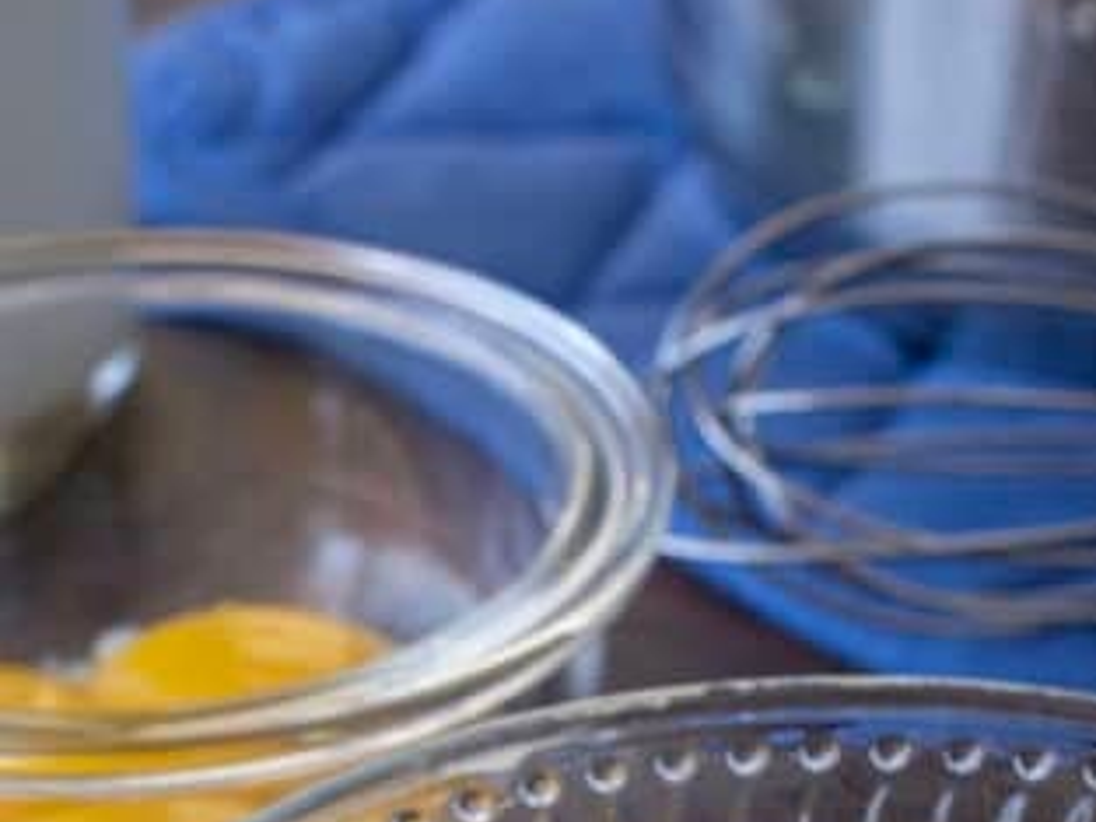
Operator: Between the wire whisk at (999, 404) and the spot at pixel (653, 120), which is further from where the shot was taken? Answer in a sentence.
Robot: Of the spot at pixel (653, 120) and the wire whisk at (999, 404), the more distant from the viewpoint is the spot at pixel (653, 120).
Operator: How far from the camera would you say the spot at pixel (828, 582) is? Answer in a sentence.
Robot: In camera coordinates, the spot at pixel (828, 582) has a depth of 575mm.
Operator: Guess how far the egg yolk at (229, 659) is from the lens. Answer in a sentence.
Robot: The range from the camera to the egg yolk at (229, 659) is 547mm.
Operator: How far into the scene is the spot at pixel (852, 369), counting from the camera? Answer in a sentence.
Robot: In this image, the depth of the spot at pixel (852, 369) is roughly 631mm.
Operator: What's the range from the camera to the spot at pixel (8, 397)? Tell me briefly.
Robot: The spot at pixel (8, 397) is at a depth of 586mm.
